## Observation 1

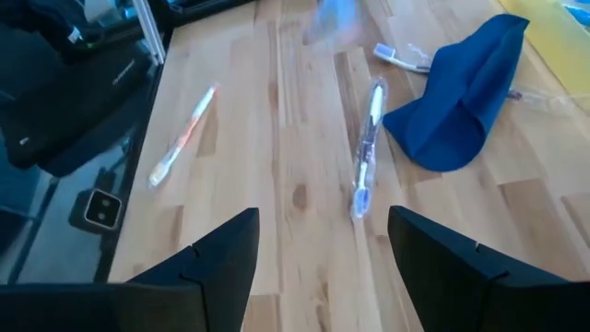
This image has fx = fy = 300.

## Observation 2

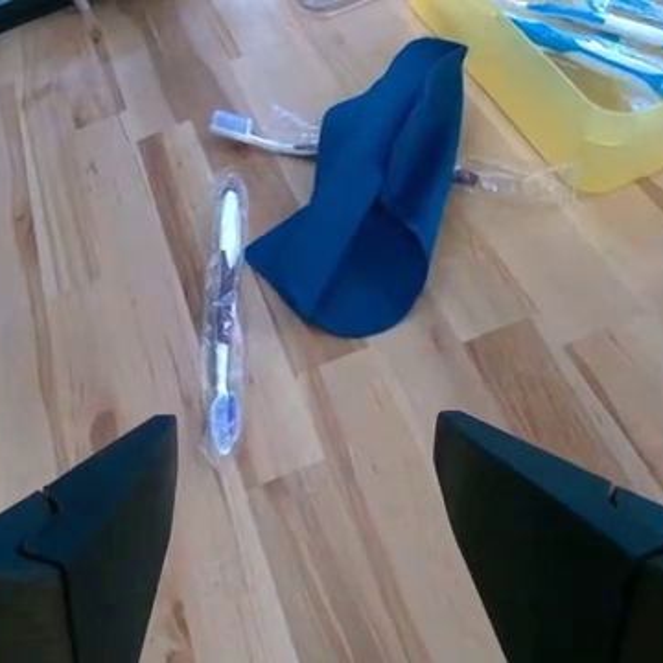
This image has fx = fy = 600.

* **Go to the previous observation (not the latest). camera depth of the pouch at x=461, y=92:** 32 cm
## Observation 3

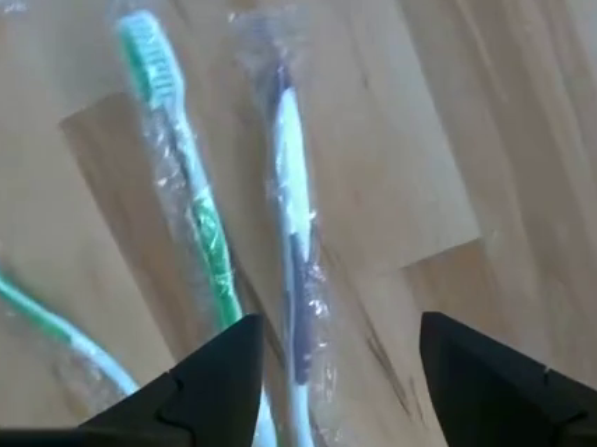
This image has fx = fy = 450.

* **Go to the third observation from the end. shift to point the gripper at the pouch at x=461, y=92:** 16 cm to the right, 2 cm up
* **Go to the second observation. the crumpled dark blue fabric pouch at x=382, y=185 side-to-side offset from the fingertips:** 6 cm to the right
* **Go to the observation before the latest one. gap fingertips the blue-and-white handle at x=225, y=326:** 24 cm
